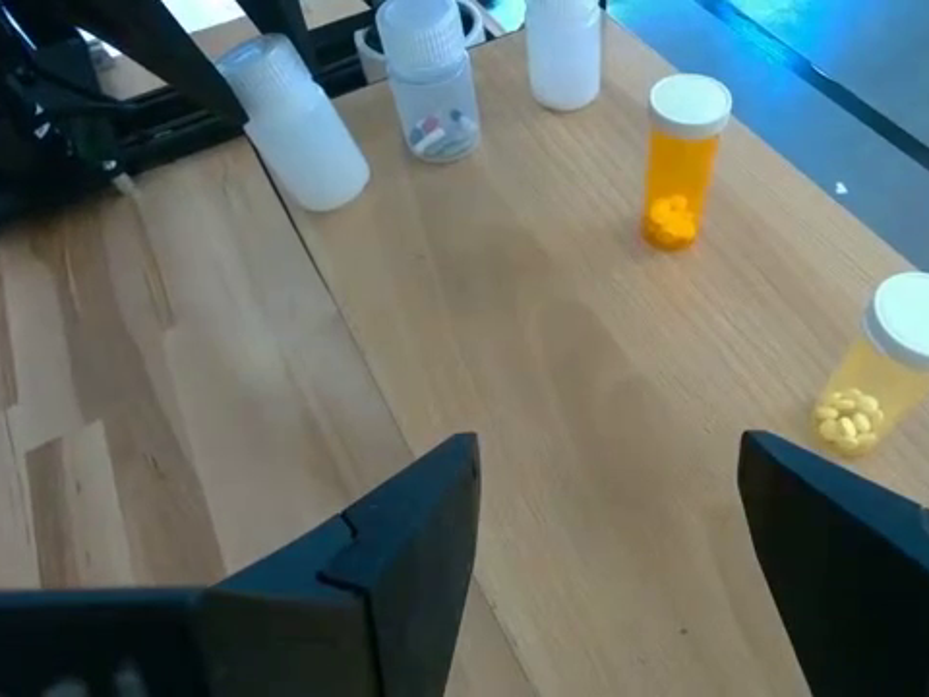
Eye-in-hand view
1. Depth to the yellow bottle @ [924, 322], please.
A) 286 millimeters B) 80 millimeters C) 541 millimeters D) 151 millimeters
D
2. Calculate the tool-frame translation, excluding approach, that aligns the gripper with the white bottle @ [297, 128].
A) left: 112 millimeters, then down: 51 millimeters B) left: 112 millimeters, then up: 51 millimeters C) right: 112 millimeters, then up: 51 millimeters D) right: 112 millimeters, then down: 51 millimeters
B
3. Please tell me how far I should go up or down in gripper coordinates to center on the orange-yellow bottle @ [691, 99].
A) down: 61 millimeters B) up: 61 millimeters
B
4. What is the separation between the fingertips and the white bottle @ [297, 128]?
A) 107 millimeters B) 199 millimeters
B
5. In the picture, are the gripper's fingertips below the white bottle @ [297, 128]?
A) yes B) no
A
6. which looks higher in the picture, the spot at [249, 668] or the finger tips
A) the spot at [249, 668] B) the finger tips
B
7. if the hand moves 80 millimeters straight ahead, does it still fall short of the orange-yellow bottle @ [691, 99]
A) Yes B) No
A
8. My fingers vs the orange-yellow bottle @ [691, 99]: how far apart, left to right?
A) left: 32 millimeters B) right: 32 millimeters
B
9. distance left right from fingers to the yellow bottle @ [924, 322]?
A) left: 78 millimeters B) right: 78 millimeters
B
